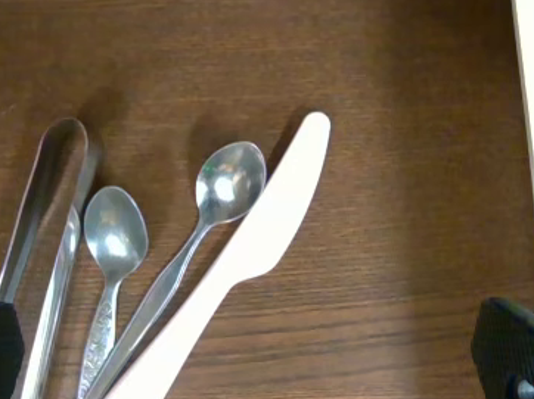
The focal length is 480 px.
Exchanging the white knife at (254, 251) with the spoon at (112, 227), does the white knife at (254, 251) travel toward the image's left or right side? -> left
In the camera's view, should the gripper head left or right to get from the spoon at (112, 227) to the white knife at (254, 251)? -> right
